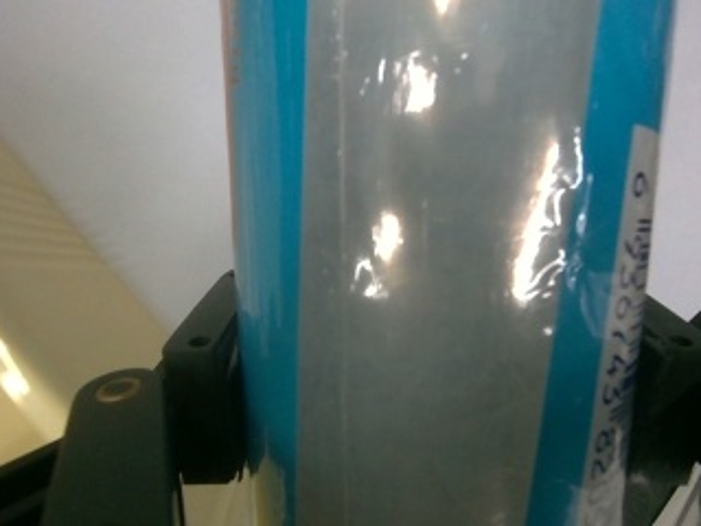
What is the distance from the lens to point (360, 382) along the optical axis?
0.208ft

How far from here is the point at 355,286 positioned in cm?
6.1

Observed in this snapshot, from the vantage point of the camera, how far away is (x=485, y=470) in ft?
0.211

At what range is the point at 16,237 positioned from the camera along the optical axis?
0.226 meters

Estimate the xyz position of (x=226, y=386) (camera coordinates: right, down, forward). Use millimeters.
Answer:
(-19, 19, 73)

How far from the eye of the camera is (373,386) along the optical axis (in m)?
0.063

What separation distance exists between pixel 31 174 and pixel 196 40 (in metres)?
0.125

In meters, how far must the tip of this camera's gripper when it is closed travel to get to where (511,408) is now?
0.052

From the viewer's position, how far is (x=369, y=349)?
6.2 cm

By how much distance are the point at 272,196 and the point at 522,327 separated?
3.7 centimetres

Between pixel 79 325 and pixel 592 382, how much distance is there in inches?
8.79

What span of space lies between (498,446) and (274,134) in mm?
51

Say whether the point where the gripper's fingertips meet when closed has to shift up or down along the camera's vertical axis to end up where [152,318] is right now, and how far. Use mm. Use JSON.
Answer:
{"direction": "down", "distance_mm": 26}

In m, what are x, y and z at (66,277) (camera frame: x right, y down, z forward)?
(-0.140, 0.007, 0.240)

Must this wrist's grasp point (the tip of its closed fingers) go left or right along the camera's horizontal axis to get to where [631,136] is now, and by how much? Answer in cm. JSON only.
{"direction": "right", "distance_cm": 2.0}

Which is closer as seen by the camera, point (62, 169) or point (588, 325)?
point (588, 325)

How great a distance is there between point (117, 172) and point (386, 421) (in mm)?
277

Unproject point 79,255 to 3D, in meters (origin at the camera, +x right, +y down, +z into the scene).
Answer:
(-0.148, -0.004, 0.266)

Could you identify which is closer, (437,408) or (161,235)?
(437,408)

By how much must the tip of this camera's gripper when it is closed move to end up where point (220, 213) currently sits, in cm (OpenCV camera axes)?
(-9.3, -3.8, 18.1)

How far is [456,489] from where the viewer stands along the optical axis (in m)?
0.065

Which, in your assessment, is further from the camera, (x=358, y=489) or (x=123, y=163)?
(x=123, y=163)

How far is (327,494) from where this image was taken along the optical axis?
6.8cm

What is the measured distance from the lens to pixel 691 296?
0.324 meters
